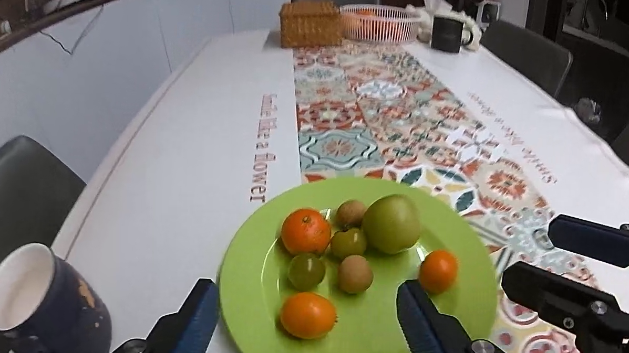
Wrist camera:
Quick check: width of the orange at (307, 315)? [mm] Answer in JSON.
=> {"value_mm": 37}
I want to know how far the orange at (307, 315) is from the pink basket at (365, 21). [mm] Answer in JSON.
=> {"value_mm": 819}
Quick one: depth of the pink basket? [mm] Answer in JSON.
=> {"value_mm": 774}
Give me the depth of the orange at (307, 315). [mm] Answer in JSON.
=> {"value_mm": 203}
